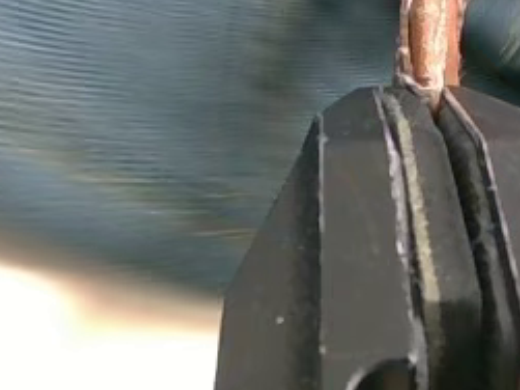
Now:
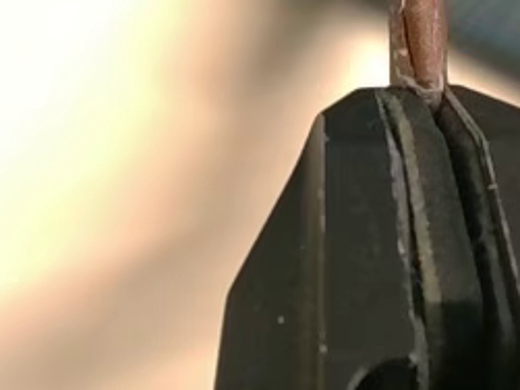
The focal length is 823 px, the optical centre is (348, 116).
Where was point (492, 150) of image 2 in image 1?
on the gripper
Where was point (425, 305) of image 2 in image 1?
on the gripper
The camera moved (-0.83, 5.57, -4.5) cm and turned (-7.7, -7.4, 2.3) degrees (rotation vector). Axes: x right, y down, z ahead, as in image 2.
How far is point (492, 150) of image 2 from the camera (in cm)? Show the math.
Match in image 1: it moves with the camera, so can't triangulate
Depth by eye: about 7.2 cm
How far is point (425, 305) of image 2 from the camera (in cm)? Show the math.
Match in image 1: it moves with the camera, so can't triangulate
Depth by eye: about 6.2 cm
